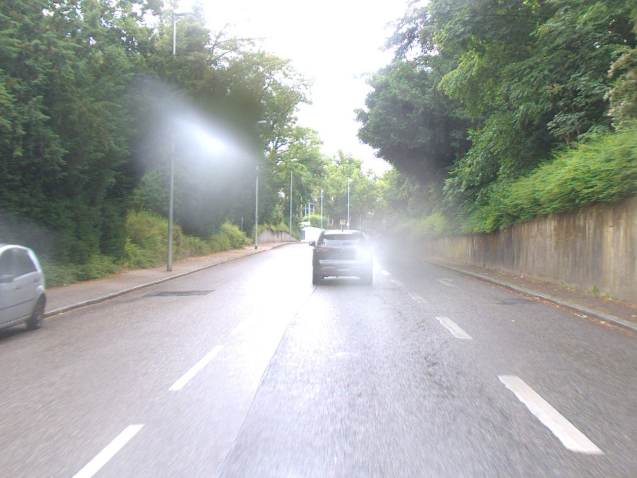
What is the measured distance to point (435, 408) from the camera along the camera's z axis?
23.2ft

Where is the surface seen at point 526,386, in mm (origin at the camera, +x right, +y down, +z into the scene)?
(2121, 1440, 8067)

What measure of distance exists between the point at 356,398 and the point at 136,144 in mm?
23188

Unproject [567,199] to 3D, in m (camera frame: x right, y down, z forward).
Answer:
(6.50, -0.99, 20.49)

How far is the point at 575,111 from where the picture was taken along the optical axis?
23356mm

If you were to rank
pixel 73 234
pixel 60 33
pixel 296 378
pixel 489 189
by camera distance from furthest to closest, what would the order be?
pixel 489 189, pixel 73 234, pixel 60 33, pixel 296 378

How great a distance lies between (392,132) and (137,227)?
43.0 feet

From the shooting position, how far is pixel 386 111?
38984 millimetres

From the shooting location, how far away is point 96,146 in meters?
22.7

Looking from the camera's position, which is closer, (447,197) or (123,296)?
(123,296)

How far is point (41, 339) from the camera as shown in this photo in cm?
1349

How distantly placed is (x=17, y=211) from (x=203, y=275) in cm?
1281

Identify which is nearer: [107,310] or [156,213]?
[107,310]

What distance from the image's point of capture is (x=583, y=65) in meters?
21.2

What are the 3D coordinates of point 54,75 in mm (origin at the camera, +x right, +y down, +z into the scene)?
(-6187, -3664, 18952)

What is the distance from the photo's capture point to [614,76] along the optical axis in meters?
22.9

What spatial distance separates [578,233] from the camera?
20509mm

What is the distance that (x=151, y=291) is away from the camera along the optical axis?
79.2ft

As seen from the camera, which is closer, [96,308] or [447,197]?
[96,308]

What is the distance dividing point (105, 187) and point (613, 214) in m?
15.9

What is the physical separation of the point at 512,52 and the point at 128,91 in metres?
13.8

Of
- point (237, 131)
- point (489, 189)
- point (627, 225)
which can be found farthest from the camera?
point (237, 131)

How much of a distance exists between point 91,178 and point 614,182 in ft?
49.6
